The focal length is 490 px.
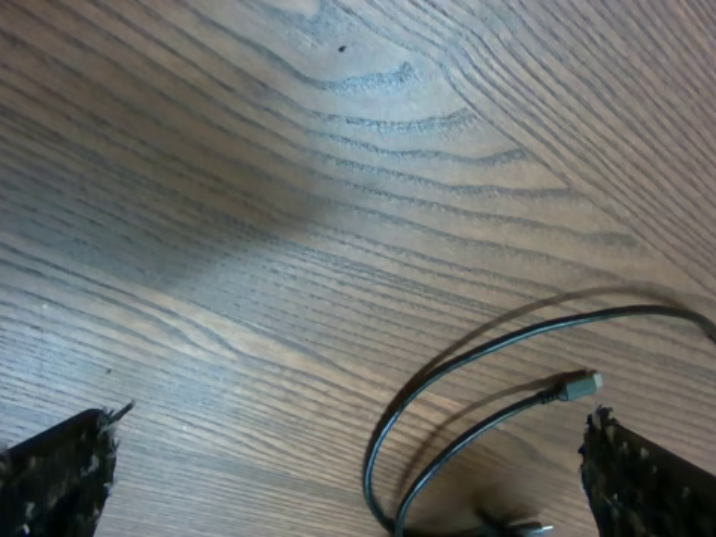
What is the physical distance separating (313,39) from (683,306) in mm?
244

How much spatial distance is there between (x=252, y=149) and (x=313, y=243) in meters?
0.044

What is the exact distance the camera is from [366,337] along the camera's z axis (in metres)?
0.222

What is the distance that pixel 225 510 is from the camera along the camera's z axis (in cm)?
24.7

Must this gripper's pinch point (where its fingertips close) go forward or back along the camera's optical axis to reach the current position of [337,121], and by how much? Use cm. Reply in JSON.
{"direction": "forward", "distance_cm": 8.2}

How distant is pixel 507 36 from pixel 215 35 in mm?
105

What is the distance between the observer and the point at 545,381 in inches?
10.44

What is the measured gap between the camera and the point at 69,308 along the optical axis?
0.181 m

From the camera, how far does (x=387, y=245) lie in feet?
0.671

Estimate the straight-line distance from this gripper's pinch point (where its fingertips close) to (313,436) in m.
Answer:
0.154

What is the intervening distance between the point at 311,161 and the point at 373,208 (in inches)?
1.25

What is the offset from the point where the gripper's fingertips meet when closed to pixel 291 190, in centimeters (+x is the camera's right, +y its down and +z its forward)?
(-2.4, -6.4, 8.9)

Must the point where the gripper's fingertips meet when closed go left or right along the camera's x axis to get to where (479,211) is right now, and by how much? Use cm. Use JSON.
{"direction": "right", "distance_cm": 5.4}

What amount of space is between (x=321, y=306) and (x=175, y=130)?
0.090 m

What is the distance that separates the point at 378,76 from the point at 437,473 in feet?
0.707

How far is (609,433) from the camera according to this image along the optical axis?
0.288 feet

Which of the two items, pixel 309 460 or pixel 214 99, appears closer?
pixel 214 99

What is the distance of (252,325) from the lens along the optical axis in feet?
0.669

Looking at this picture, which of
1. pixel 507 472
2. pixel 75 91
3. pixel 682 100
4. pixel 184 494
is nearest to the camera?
pixel 75 91

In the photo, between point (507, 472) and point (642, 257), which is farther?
point (507, 472)

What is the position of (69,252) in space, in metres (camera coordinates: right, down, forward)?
(-0.104, -0.006, 0.172)

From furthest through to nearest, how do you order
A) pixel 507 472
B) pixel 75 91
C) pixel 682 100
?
pixel 507 472
pixel 682 100
pixel 75 91

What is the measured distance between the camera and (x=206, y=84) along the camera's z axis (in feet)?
0.528

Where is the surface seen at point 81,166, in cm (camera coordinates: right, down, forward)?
(-9.3, -3.4, 16.2)

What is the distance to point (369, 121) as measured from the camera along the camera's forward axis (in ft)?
0.590

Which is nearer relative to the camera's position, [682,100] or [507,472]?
[682,100]

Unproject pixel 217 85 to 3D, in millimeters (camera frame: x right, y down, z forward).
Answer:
(-47, -61, 162)
